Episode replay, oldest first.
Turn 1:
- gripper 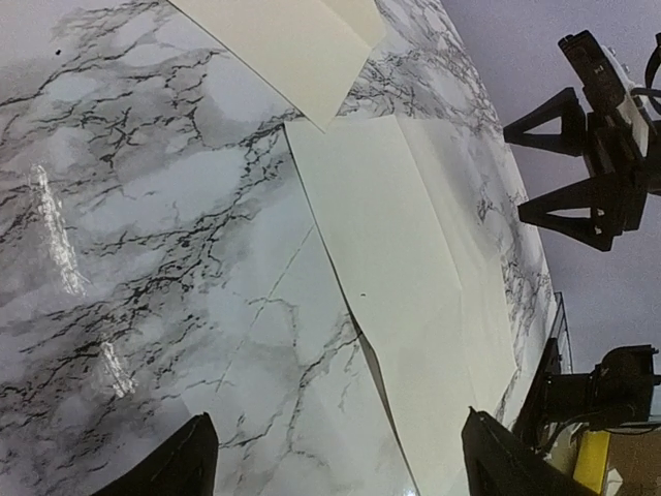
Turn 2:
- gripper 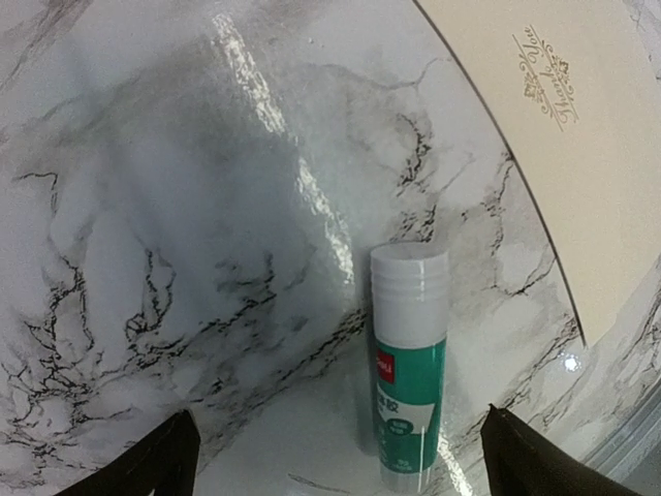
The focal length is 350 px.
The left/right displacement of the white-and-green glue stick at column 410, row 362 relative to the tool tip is 2 centimeters to the right.
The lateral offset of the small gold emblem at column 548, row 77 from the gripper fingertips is 7 centimeters to the right.
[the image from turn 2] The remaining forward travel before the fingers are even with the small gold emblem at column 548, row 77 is 5 centimeters.
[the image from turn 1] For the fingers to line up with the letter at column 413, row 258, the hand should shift 5 centimeters to the right.
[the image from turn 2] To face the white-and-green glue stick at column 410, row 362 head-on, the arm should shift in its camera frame up.
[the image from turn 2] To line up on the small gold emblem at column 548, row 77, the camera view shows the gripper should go up.
